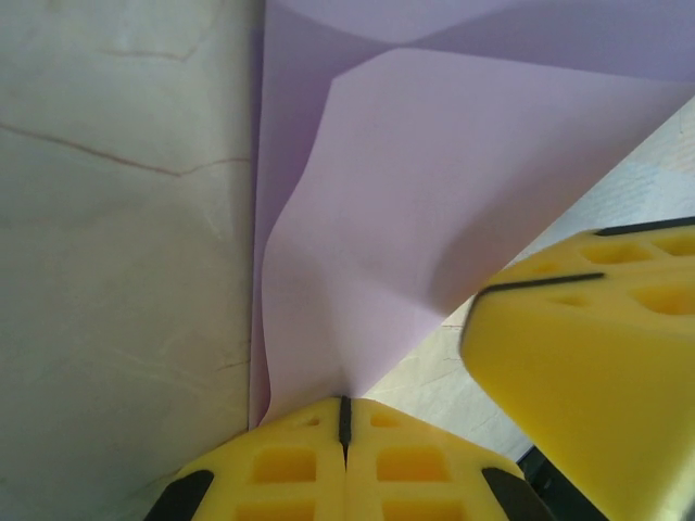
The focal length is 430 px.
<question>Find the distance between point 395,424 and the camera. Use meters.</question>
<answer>~0.077 meters</answer>
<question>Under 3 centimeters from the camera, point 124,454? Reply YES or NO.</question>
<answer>NO</answer>
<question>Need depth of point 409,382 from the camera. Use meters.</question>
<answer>~0.115 meters</answer>
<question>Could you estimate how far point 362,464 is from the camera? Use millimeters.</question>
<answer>~64 millimeters</answer>
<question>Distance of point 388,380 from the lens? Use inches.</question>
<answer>~4.1 inches</answer>
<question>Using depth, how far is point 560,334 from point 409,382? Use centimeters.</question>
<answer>~5.7 centimeters</answer>
